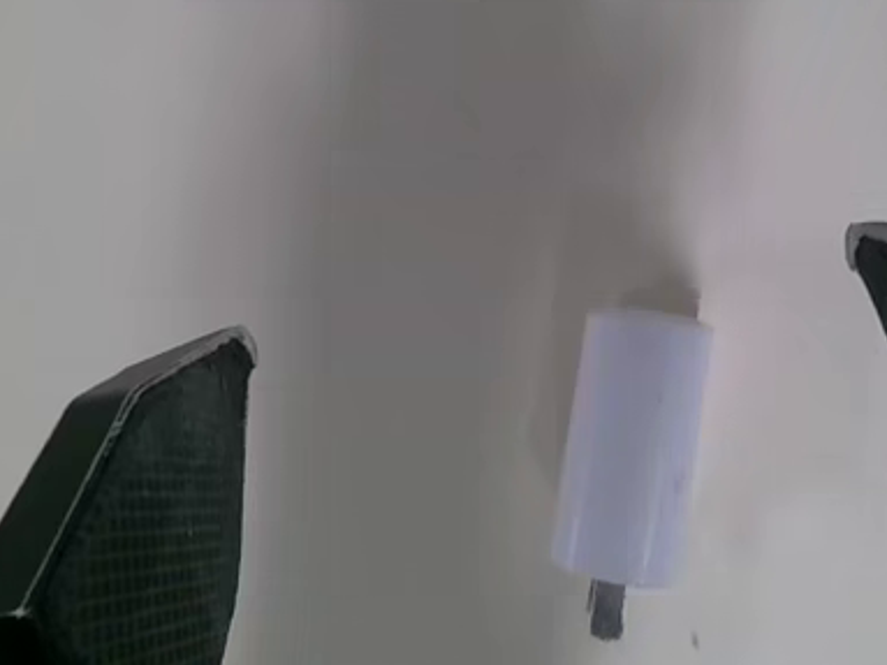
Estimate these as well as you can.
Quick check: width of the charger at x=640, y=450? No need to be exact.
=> 1 inch
